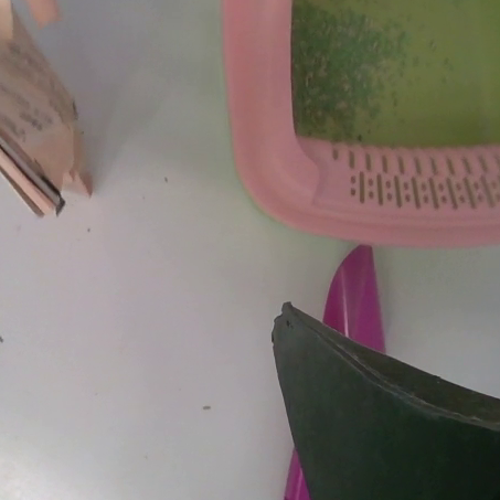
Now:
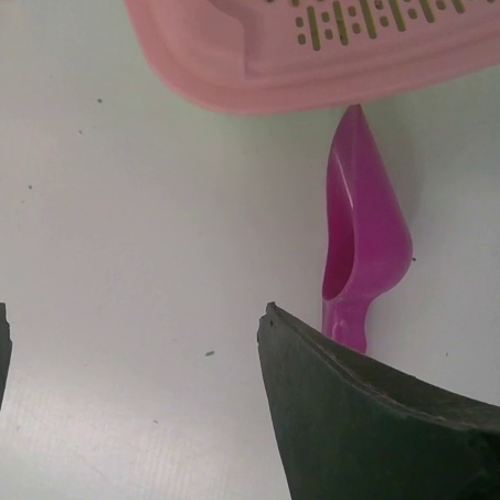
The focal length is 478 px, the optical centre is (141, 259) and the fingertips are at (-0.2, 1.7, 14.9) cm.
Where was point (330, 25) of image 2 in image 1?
[373, 189]
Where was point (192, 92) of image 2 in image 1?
[267, 203]
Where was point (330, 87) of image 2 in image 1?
[364, 230]
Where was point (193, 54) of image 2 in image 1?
[278, 178]
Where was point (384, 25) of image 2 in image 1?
[407, 201]
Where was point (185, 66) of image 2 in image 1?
[268, 184]
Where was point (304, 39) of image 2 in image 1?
[354, 192]
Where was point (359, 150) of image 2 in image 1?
[366, 278]
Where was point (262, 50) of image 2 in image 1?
[324, 191]
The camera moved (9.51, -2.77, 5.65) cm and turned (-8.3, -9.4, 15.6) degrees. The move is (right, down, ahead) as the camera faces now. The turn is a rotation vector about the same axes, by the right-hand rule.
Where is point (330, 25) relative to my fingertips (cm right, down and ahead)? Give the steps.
Same point in image 1: (373, 189)
Lens distortion: small
Without the rotation = (373, 189) rotated by (8.3, 9.4, -15.6) degrees = (449, 25)
Parallax in x = 449 - 330 = 119 px
Pixels from centre = 449 - 141 = 308 px
Depth = (focal length * move right - pixels from centre * move ahead) / parallax = (478 * 9.51 - 308 * 5.65) / 119 = (4545.78 - 1740.2) / 119 = 2805.58 / 119 = 23.6 cm
Right of the camera: about 9.5 cm
Down from the camera: about -11.7 cm
Offset = (right, down, depth) - fingertips = (9.5, -11.7, 23.6) - (-0.2, 1.7, 14.9) = (9.7, -13.4, 8.7) cm
Would the fingertips close on that exact spot? no
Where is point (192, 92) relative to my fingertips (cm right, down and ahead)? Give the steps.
Same point in image 1: (267, 203)
Lens distortion: small
Without the rotation = (267, 203) rotated by (8.3, 9.4, -15.6) degrees = (329, 80)
Parallax in x = 329 - 192 = 137 px
Pixels from centre = 329 - 141 = 188 px
Depth = (focal length * move right - pixels from centre * move ahead) / parallax = (478 * 9.51 - 188 * 5.65) / 137 = (4545.78 - 1062.2) / 137 = 3483.58 / 137 = 25.4 cm
Right of the camera = (x - centre x) * depth / focal length = (192 - 141) * 25.4 / 478 = 2.7 cm
Down from the camera = (y - centre y) * depth / focal length = (92 - 259) * 25.4 / 478 = -8.9 cm
Offset = (right, down, depth) - fingertips = (2.7, -8.9, 25.4) - (-0.2, 1.7, 14.9) = (2.9, -10.6, 10.5) cm
Would the fingertips close on that exact spot? no
